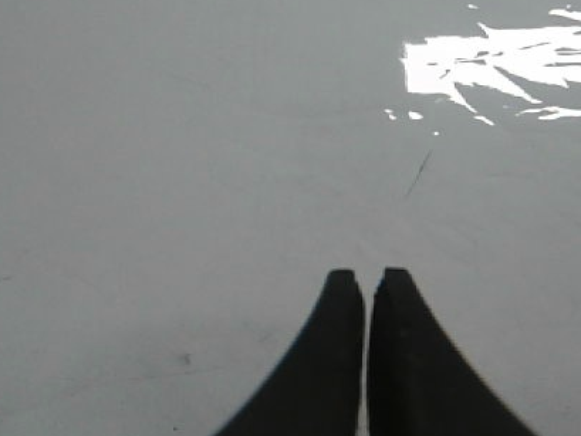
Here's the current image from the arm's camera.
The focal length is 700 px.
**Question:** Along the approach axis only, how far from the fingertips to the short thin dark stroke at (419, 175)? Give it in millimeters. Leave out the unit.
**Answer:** 100

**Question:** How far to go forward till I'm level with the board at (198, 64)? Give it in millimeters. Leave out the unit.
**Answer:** 131

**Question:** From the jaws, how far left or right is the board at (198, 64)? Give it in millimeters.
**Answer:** left by 55

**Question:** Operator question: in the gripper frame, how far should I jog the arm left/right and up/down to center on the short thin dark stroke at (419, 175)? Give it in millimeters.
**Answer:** right by 18, down by 20

